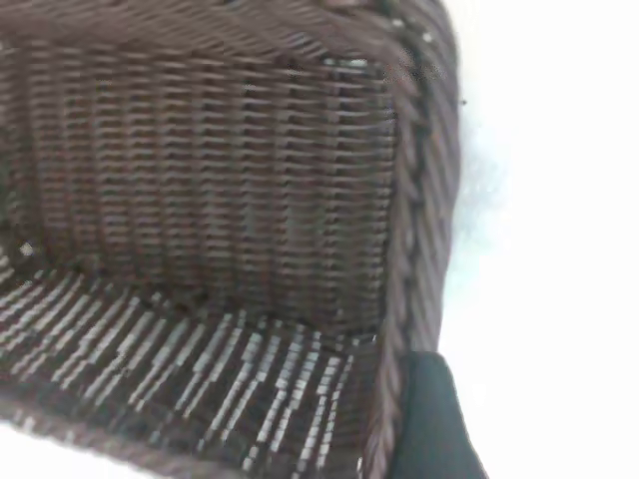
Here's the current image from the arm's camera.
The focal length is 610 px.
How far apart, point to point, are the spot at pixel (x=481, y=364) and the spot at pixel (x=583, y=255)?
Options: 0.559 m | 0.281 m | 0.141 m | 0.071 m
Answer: 0.071 m
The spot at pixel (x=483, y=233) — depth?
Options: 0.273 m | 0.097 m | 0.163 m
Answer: 0.273 m
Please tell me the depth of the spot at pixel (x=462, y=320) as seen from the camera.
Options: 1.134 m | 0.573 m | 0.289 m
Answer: 0.289 m
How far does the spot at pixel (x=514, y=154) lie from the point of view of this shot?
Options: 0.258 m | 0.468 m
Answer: 0.258 m
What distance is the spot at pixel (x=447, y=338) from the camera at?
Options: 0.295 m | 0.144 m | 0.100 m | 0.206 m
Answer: 0.295 m
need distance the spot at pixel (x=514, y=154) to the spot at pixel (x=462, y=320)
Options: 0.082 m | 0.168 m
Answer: 0.082 m
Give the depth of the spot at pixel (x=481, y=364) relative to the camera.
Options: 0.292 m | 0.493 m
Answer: 0.292 m
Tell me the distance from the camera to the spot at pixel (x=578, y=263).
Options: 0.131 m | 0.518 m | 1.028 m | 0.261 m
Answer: 0.261 m
